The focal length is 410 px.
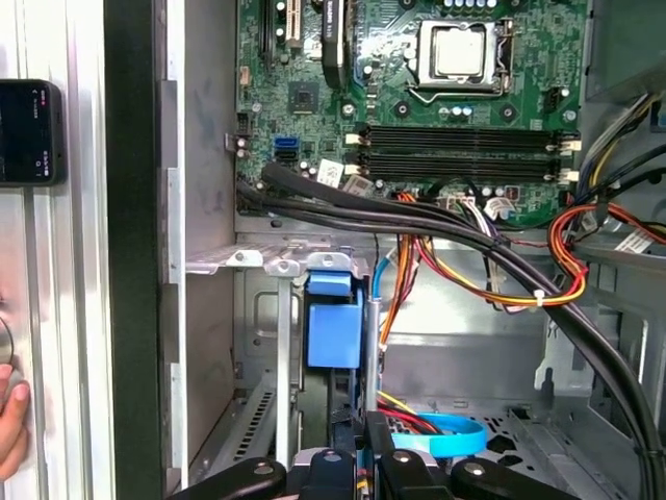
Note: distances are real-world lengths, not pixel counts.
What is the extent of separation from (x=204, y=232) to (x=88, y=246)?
0.482 feet

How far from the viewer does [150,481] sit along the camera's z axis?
162 mm

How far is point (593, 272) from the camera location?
27.3 cm

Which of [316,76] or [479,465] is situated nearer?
[479,465]

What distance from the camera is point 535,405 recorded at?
330 millimetres

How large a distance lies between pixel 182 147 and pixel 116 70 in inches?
1.36

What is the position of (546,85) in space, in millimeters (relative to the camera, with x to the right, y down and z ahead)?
(153, -121, 292)

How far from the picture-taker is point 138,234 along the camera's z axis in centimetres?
15.3

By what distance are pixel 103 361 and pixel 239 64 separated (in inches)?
10.47

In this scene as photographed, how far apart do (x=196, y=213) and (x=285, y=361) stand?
0.112m

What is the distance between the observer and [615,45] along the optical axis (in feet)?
0.886

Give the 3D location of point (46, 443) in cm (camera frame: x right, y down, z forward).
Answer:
(-24.9, 16.3, 35.2)

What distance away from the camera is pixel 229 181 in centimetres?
29.9

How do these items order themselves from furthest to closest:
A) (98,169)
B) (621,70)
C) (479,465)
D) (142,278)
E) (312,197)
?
(98,169) → (621,70) → (312,197) → (142,278) → (479,465)

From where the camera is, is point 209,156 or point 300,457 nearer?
point 300,457

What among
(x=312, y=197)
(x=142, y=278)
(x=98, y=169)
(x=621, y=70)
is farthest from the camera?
(x=98, y=169)

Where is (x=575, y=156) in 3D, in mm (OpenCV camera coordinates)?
(174, -70, 293)

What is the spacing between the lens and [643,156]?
0.275 m

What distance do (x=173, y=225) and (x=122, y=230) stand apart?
0.018 m

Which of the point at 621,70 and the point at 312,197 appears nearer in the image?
the point at 312,197

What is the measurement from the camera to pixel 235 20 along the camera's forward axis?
0.984ft

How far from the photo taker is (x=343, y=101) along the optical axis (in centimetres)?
29.8

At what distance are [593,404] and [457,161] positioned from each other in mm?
187
